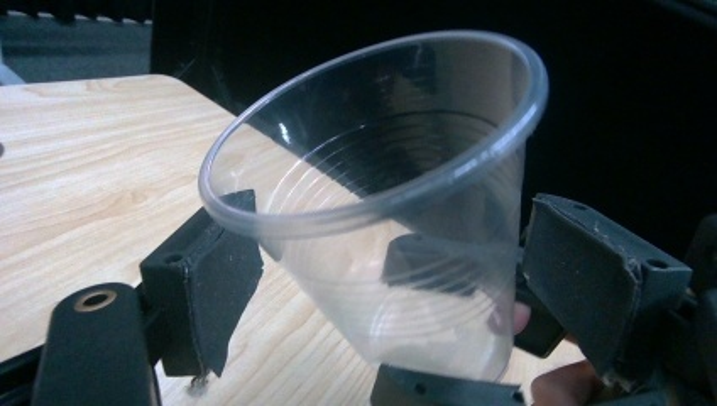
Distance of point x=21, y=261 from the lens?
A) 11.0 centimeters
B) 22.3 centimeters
B) 22.3 centimeters

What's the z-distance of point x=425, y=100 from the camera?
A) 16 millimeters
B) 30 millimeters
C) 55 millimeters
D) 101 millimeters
D) 101 millimeters

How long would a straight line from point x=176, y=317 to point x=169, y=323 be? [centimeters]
0.2 centimeters

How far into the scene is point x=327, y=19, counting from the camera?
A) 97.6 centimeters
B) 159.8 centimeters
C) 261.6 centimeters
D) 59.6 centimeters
A) 97.6 centimeters

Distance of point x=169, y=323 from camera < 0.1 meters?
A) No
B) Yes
B) Yes

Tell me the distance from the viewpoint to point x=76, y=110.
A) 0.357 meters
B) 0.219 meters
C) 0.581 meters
A) 0.357 meters

